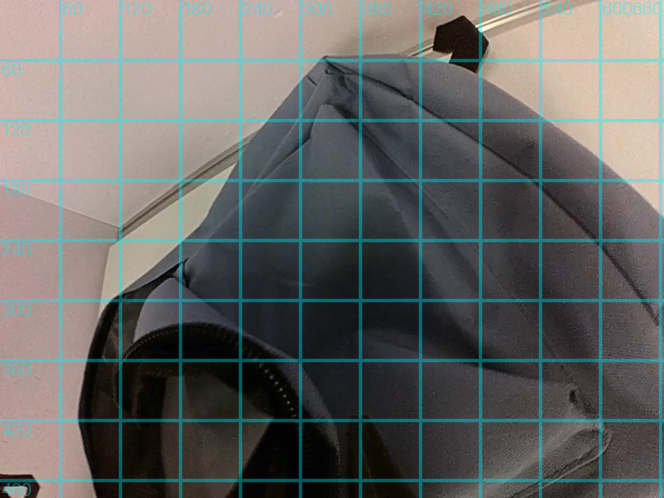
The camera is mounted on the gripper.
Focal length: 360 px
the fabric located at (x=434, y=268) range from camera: 209 mm
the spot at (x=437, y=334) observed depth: 198 mm
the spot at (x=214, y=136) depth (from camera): 438 mm
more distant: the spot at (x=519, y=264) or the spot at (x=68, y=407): the spot at (x=68, y=407)
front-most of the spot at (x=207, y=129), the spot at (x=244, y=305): the spot at (x=244, y=305)
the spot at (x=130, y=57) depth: 298 mm
